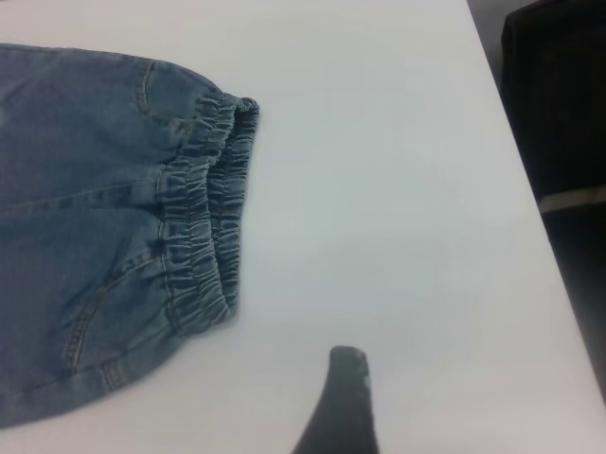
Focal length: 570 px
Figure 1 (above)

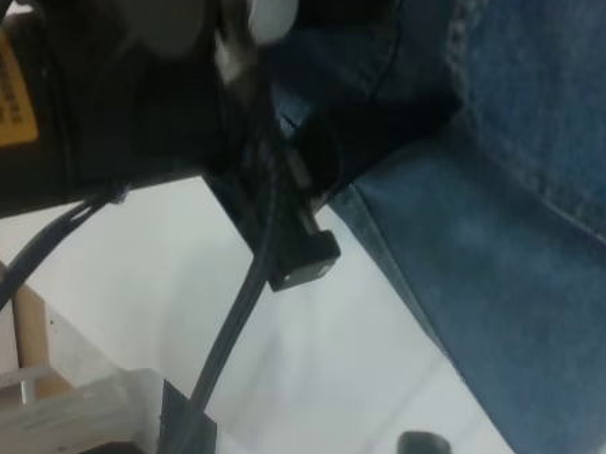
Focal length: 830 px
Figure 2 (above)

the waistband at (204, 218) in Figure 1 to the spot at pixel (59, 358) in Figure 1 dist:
0.161 m
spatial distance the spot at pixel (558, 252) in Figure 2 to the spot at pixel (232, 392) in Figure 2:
0.275 m
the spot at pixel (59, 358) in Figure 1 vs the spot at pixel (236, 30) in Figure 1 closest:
The spot at pixel (59, 358) in Figure 1
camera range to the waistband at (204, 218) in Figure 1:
0.508 m
